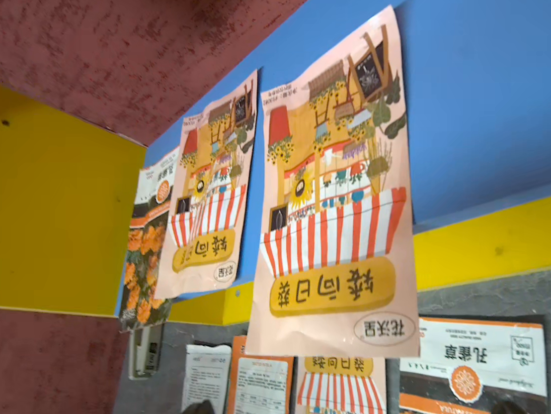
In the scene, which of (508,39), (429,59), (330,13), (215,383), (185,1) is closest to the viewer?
(508,39)

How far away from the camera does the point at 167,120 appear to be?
2.592 ft

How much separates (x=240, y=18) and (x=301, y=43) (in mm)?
292

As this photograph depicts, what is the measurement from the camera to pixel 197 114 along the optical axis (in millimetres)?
387

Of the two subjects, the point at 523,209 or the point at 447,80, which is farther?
the point at 523,209

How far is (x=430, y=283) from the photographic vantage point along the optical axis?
262 mm

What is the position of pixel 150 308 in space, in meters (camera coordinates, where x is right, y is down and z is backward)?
(-0.109, 0.088, -0.331)

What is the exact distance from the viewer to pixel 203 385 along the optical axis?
0.482 m

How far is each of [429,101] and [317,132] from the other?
0.239 ft

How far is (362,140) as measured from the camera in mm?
181

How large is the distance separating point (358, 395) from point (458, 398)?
96 millimetres

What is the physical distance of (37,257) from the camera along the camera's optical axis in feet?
1.249

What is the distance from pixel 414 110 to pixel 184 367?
1.695 ft

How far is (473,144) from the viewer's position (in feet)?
0.436

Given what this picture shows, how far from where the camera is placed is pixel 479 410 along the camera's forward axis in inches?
8.18

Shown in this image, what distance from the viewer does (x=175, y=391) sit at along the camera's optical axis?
544mm

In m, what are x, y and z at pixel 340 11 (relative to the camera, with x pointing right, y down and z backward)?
(0.048, -0.126, -0.237)

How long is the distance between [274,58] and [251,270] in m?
0.165

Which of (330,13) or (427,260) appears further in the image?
(427,260)

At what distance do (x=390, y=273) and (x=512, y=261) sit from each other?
141 millimetres

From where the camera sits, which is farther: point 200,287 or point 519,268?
point 200,287

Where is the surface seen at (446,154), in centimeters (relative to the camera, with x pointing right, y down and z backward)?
(7.8, -2.3, -14.1)

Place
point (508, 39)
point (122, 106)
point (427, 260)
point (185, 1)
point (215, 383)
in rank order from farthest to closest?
point (122, 106) > point (185, 1) > point (215, 383) > point (427, 260) > point (508, 39)
